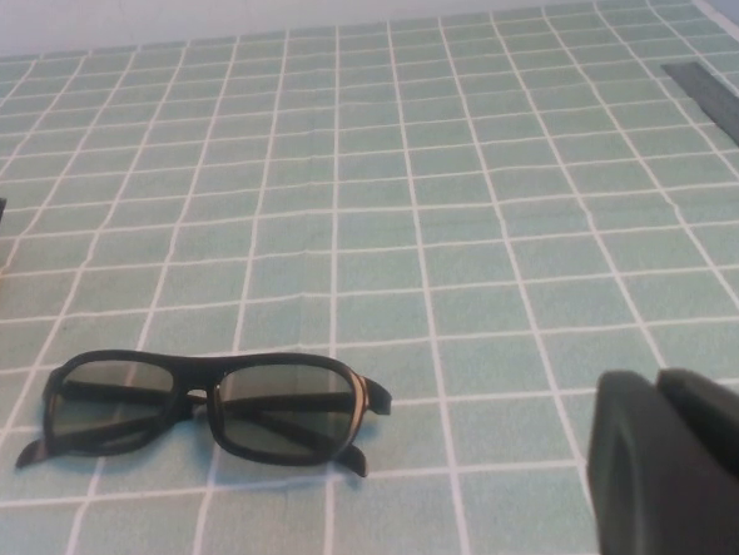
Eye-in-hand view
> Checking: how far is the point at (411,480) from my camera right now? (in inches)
Looks like 12.0 in.
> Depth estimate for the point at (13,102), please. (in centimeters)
That's 69.9 cm.
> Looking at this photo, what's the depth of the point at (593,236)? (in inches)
17.1 in.
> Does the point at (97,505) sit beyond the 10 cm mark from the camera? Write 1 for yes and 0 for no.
1
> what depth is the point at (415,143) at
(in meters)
About 0.555 m from the camera.
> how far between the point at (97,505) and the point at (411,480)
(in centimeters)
Estimated: 12.7 cm.
